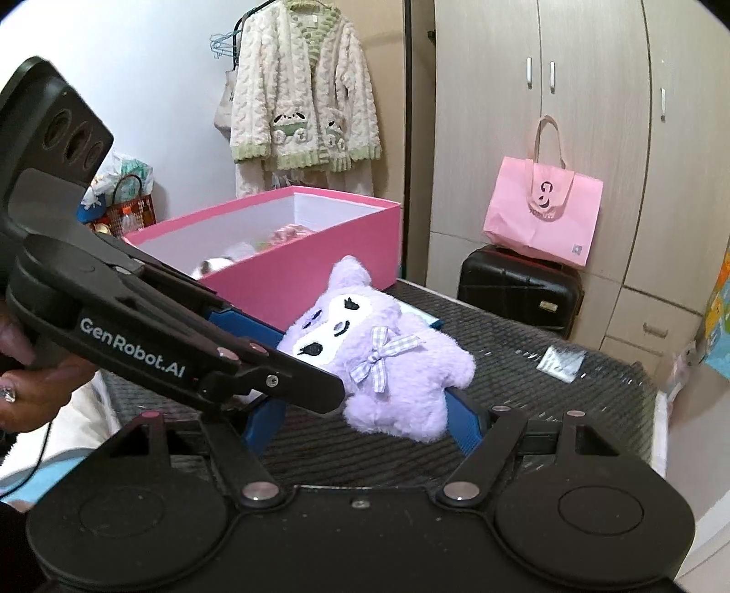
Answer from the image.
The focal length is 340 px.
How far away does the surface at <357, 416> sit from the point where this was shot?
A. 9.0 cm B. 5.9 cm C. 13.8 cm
C
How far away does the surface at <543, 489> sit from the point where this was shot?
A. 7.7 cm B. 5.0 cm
B
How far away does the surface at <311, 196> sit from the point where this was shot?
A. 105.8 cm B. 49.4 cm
B
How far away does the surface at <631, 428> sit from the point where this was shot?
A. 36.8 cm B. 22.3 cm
B
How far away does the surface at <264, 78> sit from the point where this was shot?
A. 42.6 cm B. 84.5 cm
B
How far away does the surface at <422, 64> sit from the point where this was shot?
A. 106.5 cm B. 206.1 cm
A
